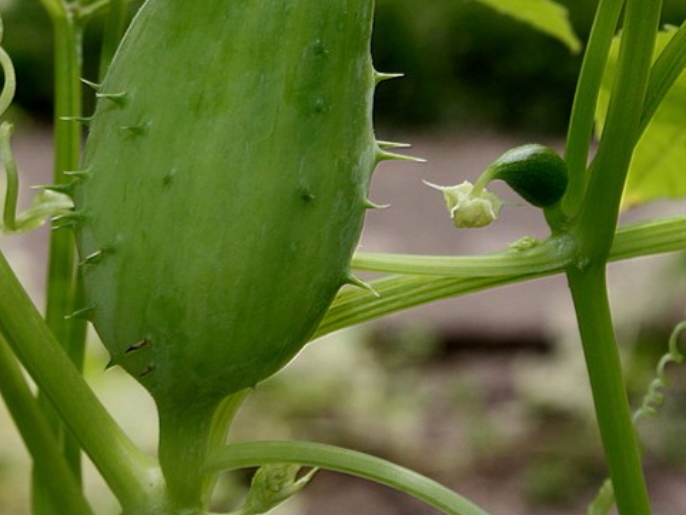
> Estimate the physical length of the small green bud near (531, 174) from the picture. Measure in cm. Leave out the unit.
1.0
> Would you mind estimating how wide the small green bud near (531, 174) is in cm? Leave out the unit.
0.7
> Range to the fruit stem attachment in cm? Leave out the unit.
28.3
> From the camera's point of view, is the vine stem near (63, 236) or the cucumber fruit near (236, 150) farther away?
vine stem
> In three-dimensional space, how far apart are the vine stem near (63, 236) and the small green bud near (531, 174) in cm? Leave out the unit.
8.0
